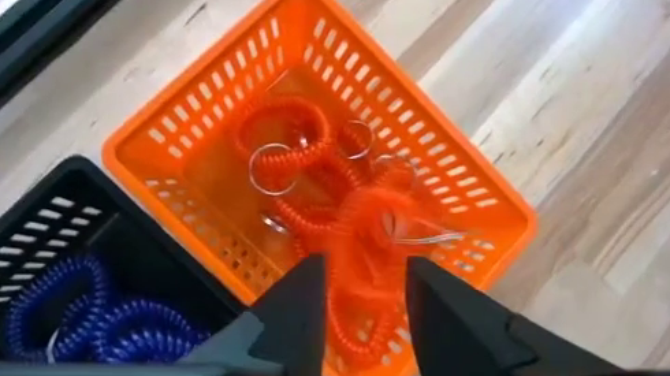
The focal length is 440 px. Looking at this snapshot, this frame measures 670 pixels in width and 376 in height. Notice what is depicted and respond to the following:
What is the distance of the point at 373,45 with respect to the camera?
0.626 ft

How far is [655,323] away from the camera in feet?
0.868

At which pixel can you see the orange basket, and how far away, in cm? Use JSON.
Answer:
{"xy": [466, 168], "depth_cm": 19.9}

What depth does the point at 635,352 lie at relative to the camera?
25.9 cm

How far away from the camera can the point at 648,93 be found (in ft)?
0.921

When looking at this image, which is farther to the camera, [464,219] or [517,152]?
[517,152]

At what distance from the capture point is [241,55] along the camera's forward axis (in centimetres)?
19.8

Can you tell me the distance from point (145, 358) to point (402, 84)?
159 mm

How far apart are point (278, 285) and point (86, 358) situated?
0.493 feet

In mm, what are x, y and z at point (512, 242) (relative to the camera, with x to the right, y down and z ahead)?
(77, 24, 193)

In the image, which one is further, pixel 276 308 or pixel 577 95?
pixel 577 95

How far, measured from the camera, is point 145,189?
0.168 m

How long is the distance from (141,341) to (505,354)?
6.47 inches

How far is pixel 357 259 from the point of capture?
0.214 meters

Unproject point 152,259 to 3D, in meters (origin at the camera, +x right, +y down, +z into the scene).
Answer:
(-0.091, 0.035, 0.218)

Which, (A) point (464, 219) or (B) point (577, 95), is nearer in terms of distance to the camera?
(A) point (464, 219)

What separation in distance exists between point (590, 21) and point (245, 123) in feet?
0.735

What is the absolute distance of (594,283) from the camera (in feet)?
0.854
